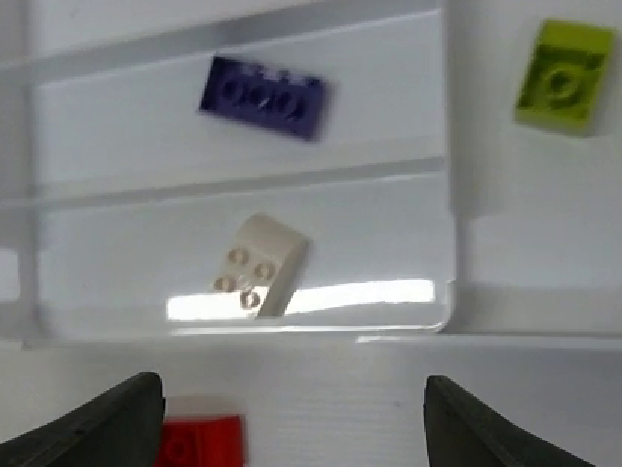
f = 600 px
**Please work out how wide the purple-blue brick at (248, 92) is. Use cm. Round it. Spell it out.**
three centimetres

**If you stretched a string from the white divided plastic tray at (50, 194) straight to the lime green brick at (574, 52), how long would it be? Use cm. Round it. Spell it out.**
thirty centimetres

**How wide does the hand have to open to take the lime green brick at (574, 52)? Use cm. Round it. Spell it out.**
three centimetres

**Which of the lime green brick at (574, 52) and the purple-blue brick at (248, 92) is at the greater distance from the camera?**
the purple-blue brick

